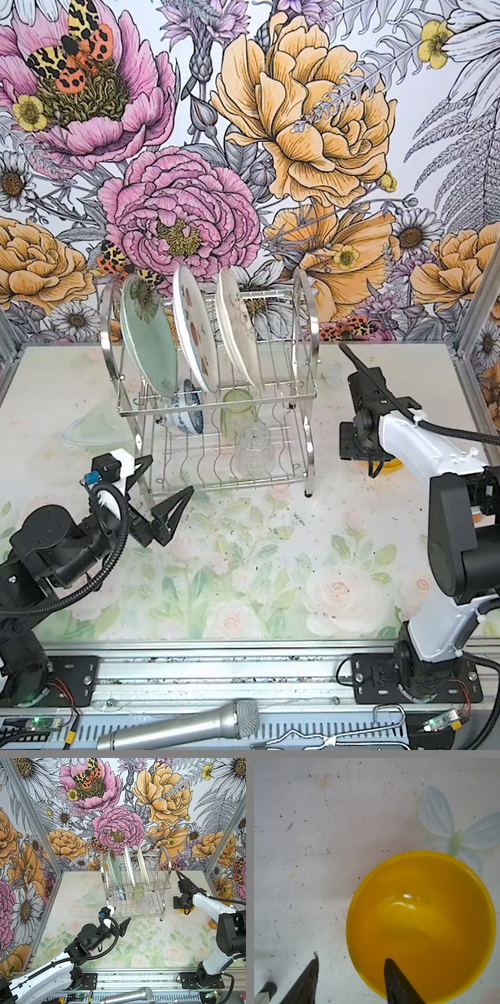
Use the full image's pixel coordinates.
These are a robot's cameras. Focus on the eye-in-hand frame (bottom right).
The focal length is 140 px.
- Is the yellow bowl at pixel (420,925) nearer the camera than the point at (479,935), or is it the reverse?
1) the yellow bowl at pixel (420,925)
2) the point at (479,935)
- 2) the point at (479,935)
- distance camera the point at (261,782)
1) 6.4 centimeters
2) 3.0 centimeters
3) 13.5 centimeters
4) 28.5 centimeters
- 3) 13.5 centimeters
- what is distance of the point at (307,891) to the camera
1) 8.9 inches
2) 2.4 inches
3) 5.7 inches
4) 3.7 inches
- 3) 5.7 inches
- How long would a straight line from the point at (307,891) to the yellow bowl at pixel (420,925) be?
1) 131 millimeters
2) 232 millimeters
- 1) 131 millimeters
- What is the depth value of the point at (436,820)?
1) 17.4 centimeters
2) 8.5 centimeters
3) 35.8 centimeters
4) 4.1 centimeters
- 1) 17.4 centimeters
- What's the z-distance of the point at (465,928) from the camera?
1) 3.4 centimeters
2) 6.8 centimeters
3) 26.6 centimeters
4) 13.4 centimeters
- 4) 13.4 centimeters
